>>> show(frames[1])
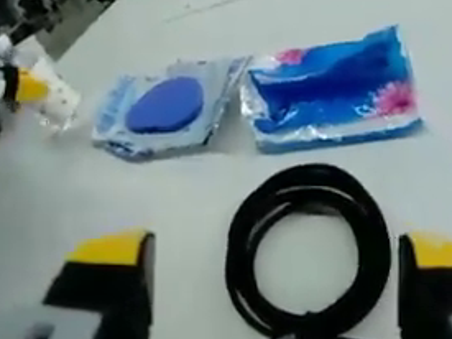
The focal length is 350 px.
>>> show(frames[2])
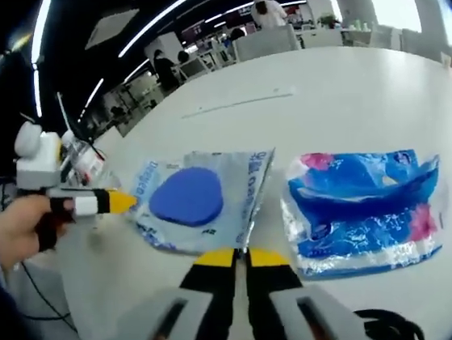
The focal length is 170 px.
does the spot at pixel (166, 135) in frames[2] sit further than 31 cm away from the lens Yep
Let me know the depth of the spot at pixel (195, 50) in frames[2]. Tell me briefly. 286.5 cm, roughly.
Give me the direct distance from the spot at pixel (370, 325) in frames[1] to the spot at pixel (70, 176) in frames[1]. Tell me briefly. Best guess: 37.6 cm.
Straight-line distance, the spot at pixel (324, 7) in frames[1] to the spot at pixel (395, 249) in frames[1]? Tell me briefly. Estimated: 29.2 cm.
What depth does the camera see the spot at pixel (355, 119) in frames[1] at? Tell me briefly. Roughly 23.1 cm.
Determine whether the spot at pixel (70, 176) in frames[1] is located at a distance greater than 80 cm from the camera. Nope
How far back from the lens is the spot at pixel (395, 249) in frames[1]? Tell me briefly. Depth: 17.2 cm.
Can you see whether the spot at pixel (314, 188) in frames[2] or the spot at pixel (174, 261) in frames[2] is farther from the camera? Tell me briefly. The spot at pixel (174, 261) in frames[2] sits farther back.
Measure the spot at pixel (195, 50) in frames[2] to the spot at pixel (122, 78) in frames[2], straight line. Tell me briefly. Roughly 306.7 cm.
